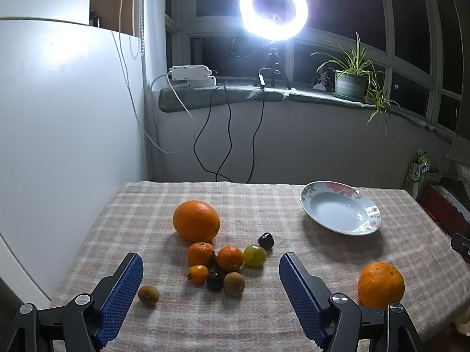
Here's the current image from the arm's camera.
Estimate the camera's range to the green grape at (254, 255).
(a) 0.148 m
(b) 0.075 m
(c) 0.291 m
(c) 0.291 m
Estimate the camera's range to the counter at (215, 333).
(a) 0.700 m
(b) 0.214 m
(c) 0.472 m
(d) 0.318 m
(b) 0.214 m
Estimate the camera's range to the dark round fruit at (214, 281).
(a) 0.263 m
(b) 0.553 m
(a) 0.263 m
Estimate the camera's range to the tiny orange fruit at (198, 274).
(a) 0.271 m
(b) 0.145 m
(a) 0.271 m
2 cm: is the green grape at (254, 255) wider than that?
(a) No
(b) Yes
(b) Yes
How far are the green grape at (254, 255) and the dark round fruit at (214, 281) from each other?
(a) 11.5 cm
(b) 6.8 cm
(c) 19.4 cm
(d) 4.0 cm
(b) 6.8 cm
